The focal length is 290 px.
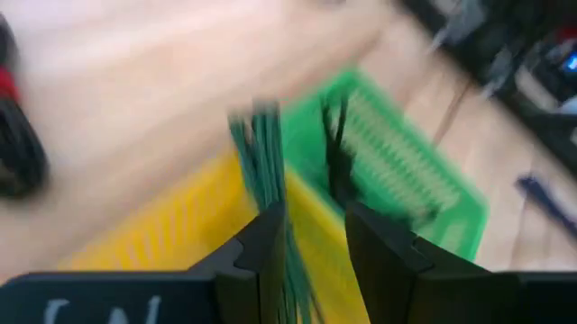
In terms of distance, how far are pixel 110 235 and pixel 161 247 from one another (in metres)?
0.033

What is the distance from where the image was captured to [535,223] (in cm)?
34.6

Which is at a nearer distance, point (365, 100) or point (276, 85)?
point (365, 100)

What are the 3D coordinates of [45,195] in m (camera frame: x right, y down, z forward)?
(-0.130, 0.017, 0.153)

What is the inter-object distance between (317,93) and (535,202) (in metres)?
0.356

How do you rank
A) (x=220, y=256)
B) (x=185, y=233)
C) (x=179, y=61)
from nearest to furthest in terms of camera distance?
1. (x=220, y=256)
2. (x=185, y=233)
3. (x=179, y=61)

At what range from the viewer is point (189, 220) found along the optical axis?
0.501ft

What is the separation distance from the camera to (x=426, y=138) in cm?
32.8

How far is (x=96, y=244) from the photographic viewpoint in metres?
0.153

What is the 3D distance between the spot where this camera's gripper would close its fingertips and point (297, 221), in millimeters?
58

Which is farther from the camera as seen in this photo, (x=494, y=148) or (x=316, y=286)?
(x=494, y=148)

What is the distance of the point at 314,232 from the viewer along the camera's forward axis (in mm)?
163

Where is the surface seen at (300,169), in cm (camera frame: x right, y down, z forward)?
(0.8, 0.4, 22.9)

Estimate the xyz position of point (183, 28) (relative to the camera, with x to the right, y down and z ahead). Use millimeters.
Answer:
(-91, -116, 245)

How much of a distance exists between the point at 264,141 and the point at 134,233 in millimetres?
67

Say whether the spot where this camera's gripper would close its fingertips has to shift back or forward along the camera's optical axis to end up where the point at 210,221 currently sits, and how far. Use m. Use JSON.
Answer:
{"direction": "forward", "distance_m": 0.070}

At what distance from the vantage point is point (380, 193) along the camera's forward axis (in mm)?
253

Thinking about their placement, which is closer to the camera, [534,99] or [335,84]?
[335,84]

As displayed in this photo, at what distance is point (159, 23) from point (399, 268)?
257 millimetres

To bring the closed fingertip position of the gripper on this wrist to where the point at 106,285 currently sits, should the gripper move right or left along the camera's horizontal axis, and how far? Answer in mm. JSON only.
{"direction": "left", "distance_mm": 32}

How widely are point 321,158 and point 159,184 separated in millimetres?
126

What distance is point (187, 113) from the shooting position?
0.211 metres

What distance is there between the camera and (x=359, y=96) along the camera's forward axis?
23.1 cm

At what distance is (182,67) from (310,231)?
162 mm

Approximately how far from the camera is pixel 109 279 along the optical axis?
0.035 metres

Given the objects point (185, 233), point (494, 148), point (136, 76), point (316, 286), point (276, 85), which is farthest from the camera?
point (494, 148)

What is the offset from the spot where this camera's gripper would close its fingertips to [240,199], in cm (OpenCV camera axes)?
(-4.3, 0.4, 8.3)
